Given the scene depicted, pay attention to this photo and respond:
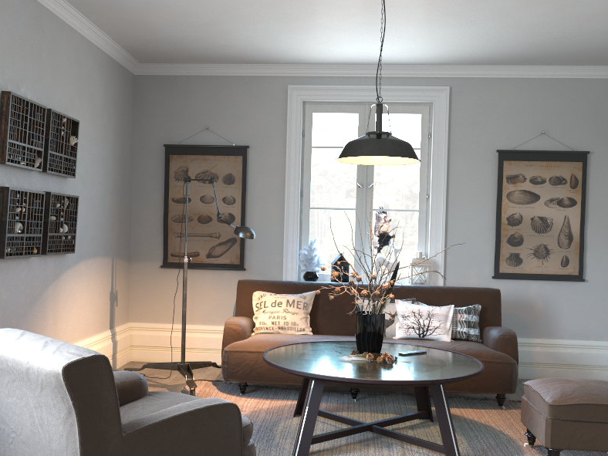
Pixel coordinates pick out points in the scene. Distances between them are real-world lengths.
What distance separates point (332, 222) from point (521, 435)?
2.65 meters

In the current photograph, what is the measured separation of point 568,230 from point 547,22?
197cm

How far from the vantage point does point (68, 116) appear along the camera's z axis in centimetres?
467

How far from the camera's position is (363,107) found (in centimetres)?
624

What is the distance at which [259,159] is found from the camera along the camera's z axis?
6253 millimetres

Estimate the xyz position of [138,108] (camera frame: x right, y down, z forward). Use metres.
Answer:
(-1.53, -1.11, 6.33)

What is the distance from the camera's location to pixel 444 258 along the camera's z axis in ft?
20.1

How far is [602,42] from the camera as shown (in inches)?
209

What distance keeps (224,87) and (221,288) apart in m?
1.84

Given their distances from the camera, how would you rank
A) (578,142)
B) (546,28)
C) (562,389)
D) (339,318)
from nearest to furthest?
(562,389)
(546,28)
(339,318)
(578,142)

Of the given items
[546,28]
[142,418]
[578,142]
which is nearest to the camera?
[142,418]

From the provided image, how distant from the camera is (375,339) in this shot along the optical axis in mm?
4023

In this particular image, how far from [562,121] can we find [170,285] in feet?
12.5

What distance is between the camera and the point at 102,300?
5617mm

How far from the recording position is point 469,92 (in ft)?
20.2

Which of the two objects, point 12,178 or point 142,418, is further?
point 12,178

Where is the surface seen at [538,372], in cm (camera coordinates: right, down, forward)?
(206, 127, 603)

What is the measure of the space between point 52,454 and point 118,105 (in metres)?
4.08

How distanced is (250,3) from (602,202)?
140 inches

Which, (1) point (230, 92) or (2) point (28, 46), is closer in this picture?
(2) point (28, 46)

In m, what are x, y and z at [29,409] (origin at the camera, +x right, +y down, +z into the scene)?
(-1.00, 0.66, 2.45)

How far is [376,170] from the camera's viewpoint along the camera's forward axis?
20.4ft
